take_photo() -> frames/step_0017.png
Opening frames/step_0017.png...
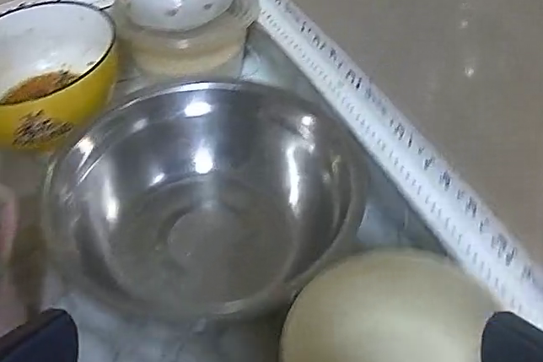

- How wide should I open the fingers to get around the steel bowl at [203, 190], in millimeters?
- roughly 181 mm
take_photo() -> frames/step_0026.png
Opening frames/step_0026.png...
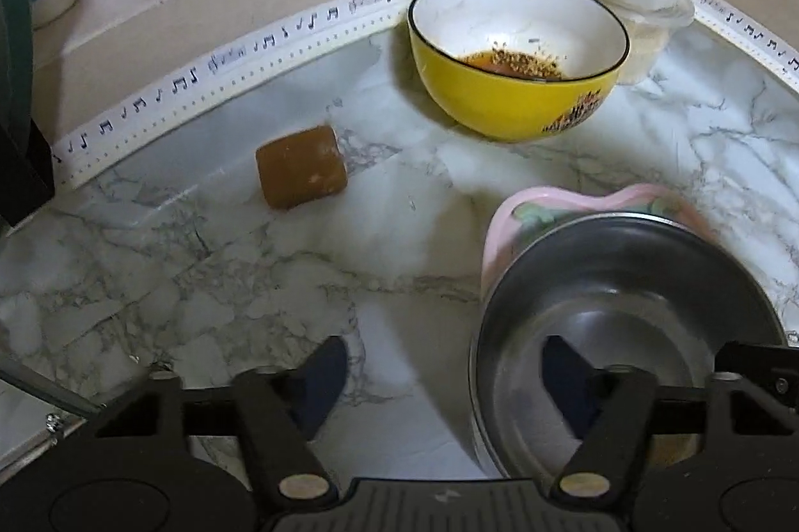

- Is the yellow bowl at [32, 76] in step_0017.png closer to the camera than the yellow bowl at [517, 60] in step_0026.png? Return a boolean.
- false
